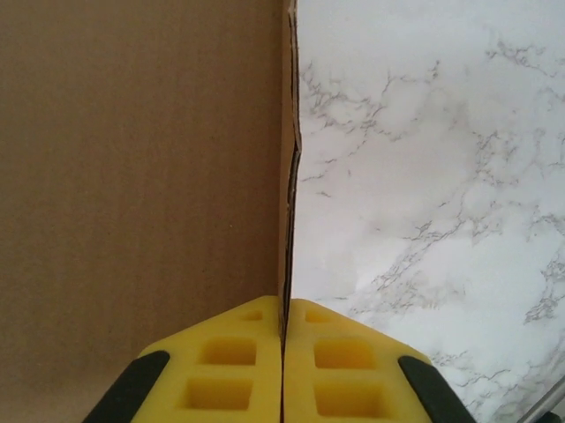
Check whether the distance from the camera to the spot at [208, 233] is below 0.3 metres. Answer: yes
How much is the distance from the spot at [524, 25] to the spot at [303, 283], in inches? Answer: ~12.6 inches
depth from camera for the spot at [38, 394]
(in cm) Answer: Maybe 14.4 centimetres.
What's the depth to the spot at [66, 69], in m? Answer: That's 0.143 metres.
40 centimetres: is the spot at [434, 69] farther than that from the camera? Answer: no
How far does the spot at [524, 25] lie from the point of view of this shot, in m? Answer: Somewhere near 0.316 metres.
